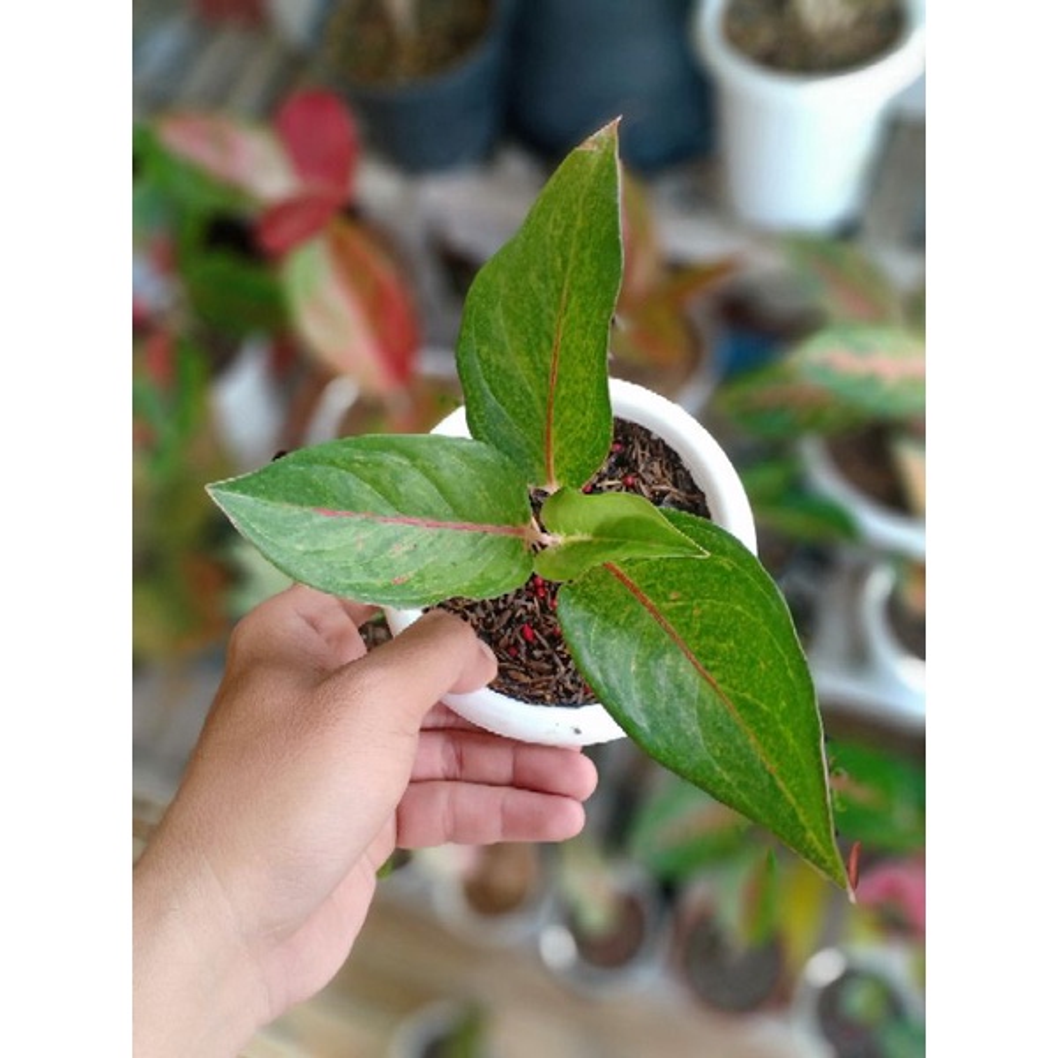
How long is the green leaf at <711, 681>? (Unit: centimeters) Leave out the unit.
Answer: 11.5
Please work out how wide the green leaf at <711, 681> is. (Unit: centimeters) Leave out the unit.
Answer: 5.8
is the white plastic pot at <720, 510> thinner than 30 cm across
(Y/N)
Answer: Y
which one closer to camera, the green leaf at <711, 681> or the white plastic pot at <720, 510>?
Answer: green leaf
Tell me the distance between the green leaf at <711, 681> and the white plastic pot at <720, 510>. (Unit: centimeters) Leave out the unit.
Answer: 9.7
